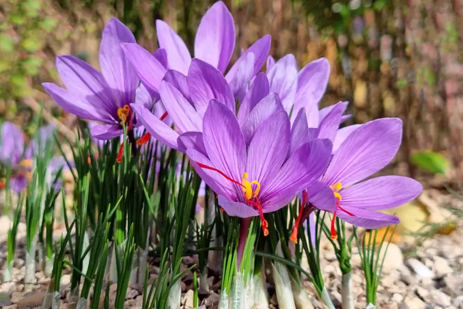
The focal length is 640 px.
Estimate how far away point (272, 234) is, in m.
0.239
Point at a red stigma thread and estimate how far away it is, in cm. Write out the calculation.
Position in the image: (298, 219)
Endpoints: (292, 240), (306, 191)
Apparent span = sqrt((306 - 292)^2 + (240 - 191)^2) = 51 px
True span: about 1.7 cm
Depth = focal length * true span / apparent span = 640 * 1.7 / 51 = 21.3 cm
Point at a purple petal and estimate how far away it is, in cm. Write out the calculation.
Position in the image: (224, 141)
Endpoints: (212, 100), (241, 194)
Apparent span = sqrt((241 - 212)^2 + (194 - 100)^2) = 98 px
True span: about 3.2 cm
Depth = focal length * true span / apparent span = 640 * 3.2 / 98 = 20.9 cm
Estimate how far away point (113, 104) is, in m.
0.251
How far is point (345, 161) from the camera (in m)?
0.229
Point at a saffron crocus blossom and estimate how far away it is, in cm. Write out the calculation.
Position in the image: (253, 163)
Endpoints: (178, 138), (317, 177)
Apparent span = sqrt((317 - 178)^2 + (177 - 138)^2) = 144 px
True span: about 4.7 cm
Depth = focal length * true span / apparent span = 640 * 4.7 / 144 = 20.9 cm
